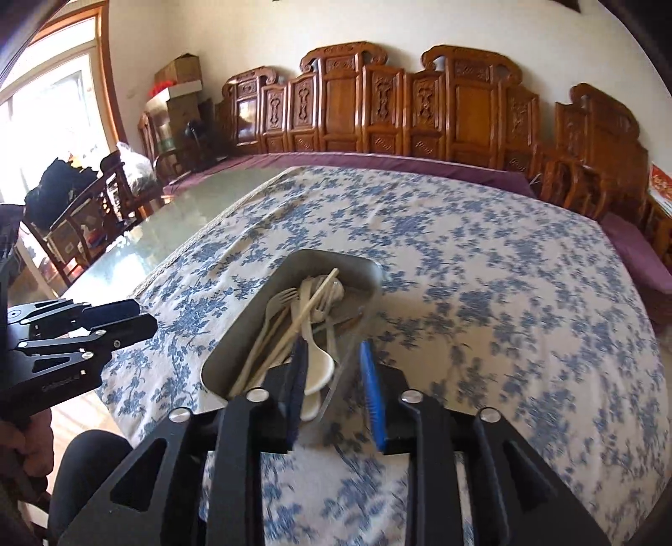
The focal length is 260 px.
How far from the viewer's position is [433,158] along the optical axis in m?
1.109

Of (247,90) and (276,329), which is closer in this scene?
(276,329)

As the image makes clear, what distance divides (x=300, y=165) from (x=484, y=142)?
91.4 cm

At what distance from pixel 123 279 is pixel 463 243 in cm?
67.9

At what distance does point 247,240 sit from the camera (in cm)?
45.7

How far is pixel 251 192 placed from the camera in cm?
64.5

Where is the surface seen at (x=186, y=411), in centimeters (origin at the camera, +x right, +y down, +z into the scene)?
(-4.5, 3.9, 6.2)

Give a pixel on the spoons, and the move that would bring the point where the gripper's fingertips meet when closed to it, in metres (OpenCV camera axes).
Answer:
[317,370], offset (-0.017, 0.043, 0.100)

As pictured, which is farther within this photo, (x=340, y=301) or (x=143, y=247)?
(x=143, y=247)

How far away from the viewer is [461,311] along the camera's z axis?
0.950ft

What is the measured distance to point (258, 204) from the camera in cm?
58.6

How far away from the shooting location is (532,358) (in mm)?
223

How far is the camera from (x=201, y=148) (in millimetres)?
1457

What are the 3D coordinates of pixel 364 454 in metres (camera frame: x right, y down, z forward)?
(0.026, 0.147, 0.187)

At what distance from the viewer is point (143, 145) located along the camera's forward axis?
1.391m

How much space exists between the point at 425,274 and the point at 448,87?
1161 millimetres

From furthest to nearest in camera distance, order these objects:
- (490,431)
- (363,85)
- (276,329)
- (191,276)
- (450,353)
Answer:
(363,85), (191,276), (276,329), (450,353), (490,431)

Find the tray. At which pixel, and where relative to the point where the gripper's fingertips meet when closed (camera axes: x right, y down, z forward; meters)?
(248, 336), offset (-0.094, 0.020, 0.135)

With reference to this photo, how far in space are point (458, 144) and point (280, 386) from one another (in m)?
1.322
